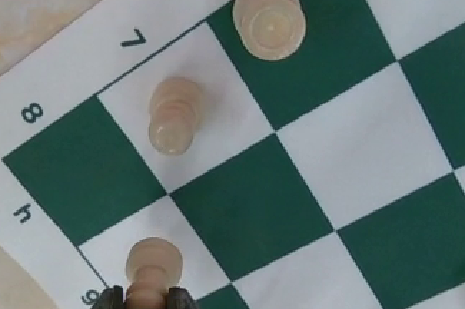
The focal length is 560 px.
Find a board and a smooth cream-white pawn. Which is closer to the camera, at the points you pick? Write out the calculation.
Board: pixel (385, 172), depth ≈ 16.3 cm
Smooth cream-white pawn: pixel (268, 15), depth ≈ 11.9 cm
Comparison: 11.9 < 16.3
Answer: smooth cream-white pawn
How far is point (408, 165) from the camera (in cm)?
16.1
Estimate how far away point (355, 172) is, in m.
0.164
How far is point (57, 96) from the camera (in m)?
0.164
